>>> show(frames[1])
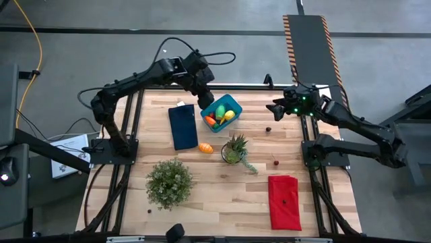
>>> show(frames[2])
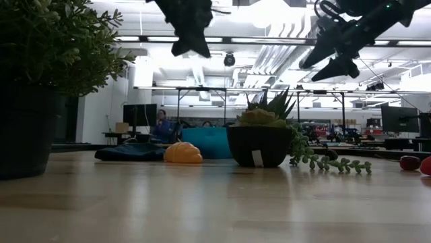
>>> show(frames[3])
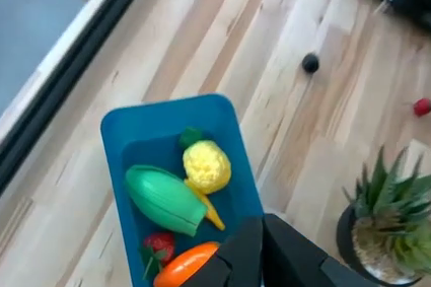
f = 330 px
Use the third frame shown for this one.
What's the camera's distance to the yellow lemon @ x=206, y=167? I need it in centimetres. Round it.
32 cm
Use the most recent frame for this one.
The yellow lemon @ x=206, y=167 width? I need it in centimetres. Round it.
5 cm
